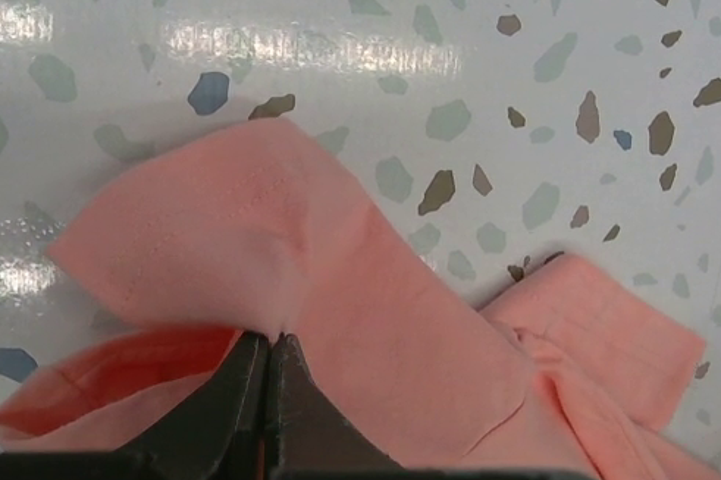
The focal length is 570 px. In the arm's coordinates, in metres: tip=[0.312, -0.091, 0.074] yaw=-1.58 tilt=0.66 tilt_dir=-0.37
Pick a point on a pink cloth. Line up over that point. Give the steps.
Pink cloth: pixel (243, 229)
Spot straight below the gripper: (231, 275)
Gap right in the image ≈ -0.001 m
Gap up in the image ≈ 0.023 m
Image right, in the arm's axes = (cos(yaw), sin(yaw)) = (cos(-1.58), sin(-1.58)) = (-0.009, -1.000)
Image up, in the arm's axes = (-sin(yaw), cos(yaw)) = (1.000, -0.009)
Move = gap right × image right + gap up × image up = -0.001 × (-0.009, -1.000) + 0.023 × (1.000, -0.009) = (0.023, 0.001) m
New position = tip + move = (0.312, -0.091) + (0.023, 0.001) = (0.335, -0.090) m
Distance to move = √(0.023² + 0.001²) = 0.023 m
Lined up before moving (within 0.02 m)? 0.023 ≥ 0.02, so no
